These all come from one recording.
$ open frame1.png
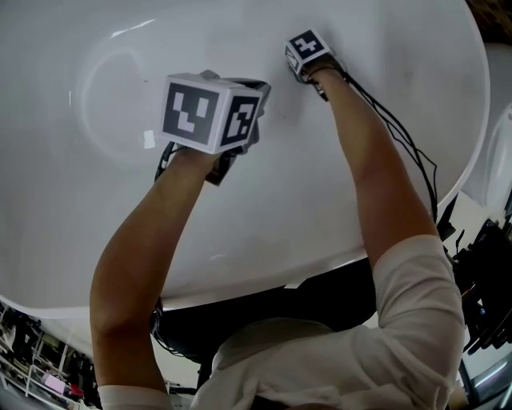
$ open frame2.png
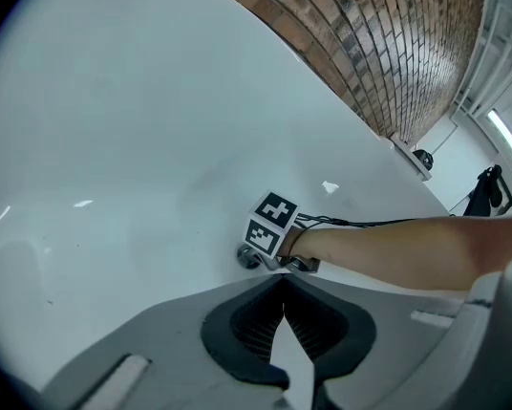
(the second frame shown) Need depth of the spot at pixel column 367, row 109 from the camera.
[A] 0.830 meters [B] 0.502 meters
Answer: [B] 0.502 meters
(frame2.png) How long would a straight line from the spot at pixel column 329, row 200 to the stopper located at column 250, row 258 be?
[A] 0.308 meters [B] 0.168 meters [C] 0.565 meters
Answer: [A] 0.308 meters
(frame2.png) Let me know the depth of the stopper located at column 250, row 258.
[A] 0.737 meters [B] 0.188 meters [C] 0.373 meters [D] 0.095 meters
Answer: [C] 0.373 meters
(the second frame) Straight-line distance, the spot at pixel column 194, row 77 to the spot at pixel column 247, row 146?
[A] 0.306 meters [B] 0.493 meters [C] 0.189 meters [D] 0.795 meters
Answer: [C] 0.189 meters
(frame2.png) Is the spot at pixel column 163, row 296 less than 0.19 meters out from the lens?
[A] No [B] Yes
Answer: [A] No
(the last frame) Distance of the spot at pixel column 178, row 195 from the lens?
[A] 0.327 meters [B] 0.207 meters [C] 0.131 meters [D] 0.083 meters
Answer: [A] 0.327 meters
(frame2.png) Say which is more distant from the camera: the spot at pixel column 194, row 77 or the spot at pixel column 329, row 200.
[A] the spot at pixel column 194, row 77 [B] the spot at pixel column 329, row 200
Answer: [B] the spot at pixel column 329, row 200
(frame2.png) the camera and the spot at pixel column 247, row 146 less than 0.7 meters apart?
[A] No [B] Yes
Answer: [B] Yes
